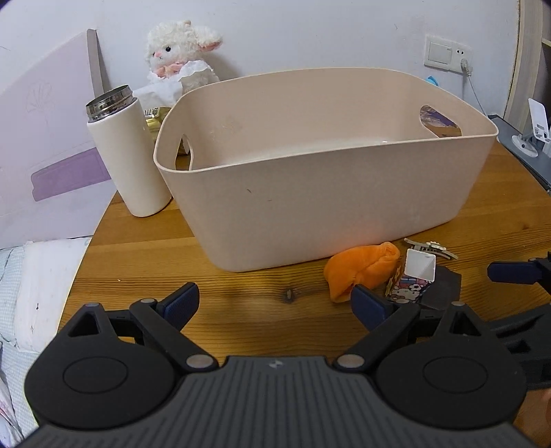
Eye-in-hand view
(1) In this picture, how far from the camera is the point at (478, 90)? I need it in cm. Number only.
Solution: 53
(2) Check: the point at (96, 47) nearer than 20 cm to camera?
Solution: No.
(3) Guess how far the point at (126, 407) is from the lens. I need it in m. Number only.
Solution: 0.04
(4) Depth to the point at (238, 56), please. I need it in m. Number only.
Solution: 0.48
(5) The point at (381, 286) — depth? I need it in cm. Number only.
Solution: 20
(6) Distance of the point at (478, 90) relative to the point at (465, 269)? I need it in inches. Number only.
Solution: 28
